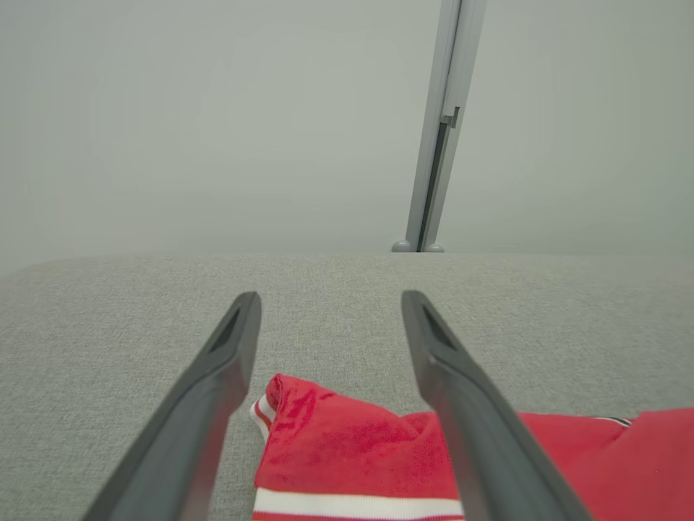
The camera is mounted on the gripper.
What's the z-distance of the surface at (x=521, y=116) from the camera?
644 millimetres
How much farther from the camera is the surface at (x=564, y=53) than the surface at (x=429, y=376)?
517 millimetres
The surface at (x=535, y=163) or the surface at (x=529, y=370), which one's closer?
the surface at (x=529, y=370)
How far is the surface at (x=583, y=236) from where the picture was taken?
764 millimetres
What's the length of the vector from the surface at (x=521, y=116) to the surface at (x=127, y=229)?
791 millimetres
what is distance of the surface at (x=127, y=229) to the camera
715 millimetres
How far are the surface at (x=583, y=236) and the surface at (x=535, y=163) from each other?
217 millimetres
